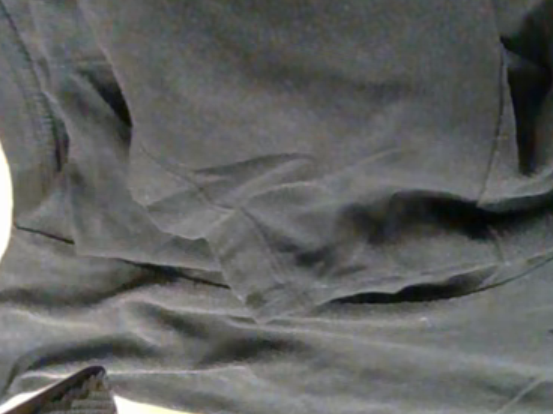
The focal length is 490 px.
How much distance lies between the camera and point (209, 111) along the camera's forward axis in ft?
0.510

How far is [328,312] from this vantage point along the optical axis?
0.691 feet

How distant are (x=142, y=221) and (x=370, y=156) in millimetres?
96

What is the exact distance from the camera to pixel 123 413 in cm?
28.0

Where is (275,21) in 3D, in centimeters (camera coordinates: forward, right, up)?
(14.4, 0.0, 5.4)

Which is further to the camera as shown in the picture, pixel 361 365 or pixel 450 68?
pixel 361 365

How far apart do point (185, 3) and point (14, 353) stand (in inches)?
7.25

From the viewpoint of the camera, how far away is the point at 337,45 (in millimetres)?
144

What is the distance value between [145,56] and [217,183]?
4.6 centimetres

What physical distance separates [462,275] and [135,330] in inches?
5.79

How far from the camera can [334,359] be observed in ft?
0.754

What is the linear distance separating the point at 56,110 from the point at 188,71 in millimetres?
80

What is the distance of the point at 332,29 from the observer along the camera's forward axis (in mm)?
143

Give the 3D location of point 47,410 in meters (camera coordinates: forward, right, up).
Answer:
(0.081, -0.035, -0.032)

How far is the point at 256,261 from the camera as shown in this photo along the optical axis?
0.646 ft

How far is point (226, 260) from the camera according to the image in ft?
0.651

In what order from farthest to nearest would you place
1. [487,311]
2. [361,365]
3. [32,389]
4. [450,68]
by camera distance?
[32,389] → [361,365] → [487,311] → [450,68]

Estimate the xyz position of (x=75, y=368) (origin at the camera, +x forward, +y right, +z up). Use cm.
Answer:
(24.4, -9.3, -7.6)

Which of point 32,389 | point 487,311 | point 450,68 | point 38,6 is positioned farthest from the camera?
point 32,389

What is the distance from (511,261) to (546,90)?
71mm

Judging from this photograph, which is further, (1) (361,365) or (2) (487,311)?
(1) (361,365)

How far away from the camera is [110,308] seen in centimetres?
22.4
